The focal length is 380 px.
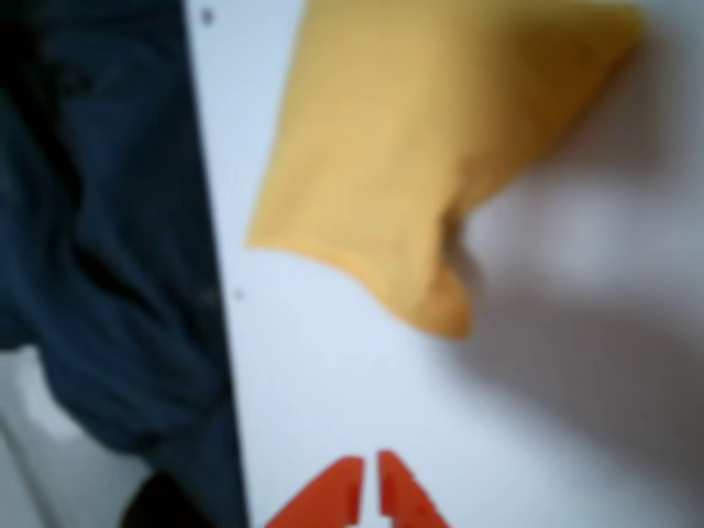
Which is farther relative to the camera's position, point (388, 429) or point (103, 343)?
point (103, 343)

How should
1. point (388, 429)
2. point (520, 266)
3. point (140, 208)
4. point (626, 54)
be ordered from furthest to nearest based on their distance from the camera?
point (140, 208), point (388, 429), point (520, 266), point (626, 54)

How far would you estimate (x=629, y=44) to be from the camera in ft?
0.282

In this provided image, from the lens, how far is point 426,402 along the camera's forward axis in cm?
16.8

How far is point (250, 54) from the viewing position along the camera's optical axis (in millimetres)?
181

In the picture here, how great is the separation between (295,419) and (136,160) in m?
0.257

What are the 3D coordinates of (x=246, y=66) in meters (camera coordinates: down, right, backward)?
(-0.098, -0.050, -0.186)

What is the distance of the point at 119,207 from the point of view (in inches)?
14.09

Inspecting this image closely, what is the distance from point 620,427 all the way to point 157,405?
0.532 metres

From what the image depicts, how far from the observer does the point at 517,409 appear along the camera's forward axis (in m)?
0.137

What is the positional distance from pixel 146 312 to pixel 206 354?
0.264ft

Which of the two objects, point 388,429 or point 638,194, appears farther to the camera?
point 388,429

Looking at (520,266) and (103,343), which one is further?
(103,343)

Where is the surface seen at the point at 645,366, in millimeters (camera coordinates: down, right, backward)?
(27, 82, -106)

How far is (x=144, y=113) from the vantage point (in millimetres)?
316

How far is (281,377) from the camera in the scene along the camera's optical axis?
25.4cm

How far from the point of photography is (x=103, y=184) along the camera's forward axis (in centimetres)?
35.0

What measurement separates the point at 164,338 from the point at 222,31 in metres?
0.349

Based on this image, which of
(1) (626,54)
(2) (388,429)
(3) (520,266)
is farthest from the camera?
(2) (388,429)

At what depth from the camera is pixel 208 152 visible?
234 mm

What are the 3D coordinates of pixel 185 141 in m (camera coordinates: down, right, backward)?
(-0.109, -0.140, -0.326)

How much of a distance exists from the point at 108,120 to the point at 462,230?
0.334 meters

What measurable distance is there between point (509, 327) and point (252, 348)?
192 mm
